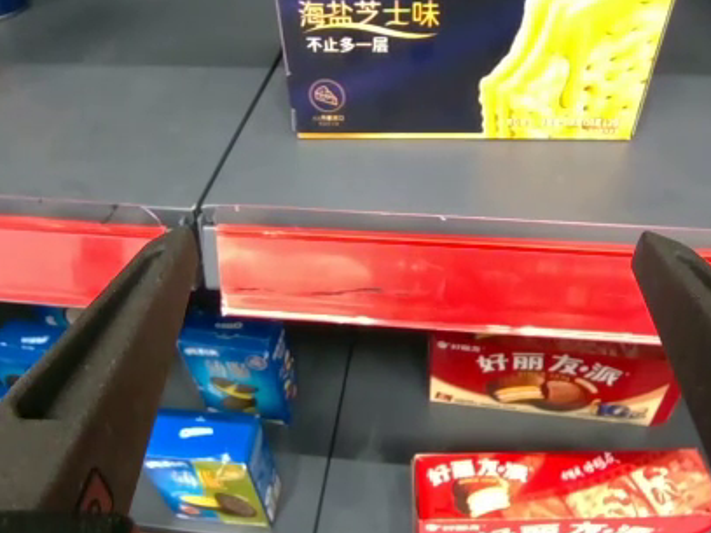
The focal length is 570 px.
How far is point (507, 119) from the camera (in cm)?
30.7
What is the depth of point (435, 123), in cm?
30.7
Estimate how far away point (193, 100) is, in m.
0.327
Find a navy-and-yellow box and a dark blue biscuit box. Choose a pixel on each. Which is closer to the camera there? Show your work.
Navy-and-yellow box: at (453, 44), depth ≈ 27.7 cm
Dark blue biscuit box: at (208, 458), depth ≈ 50.6 cm
Depths: 27.7 < 50.6
Closer to the camera: navy-and-yellow box
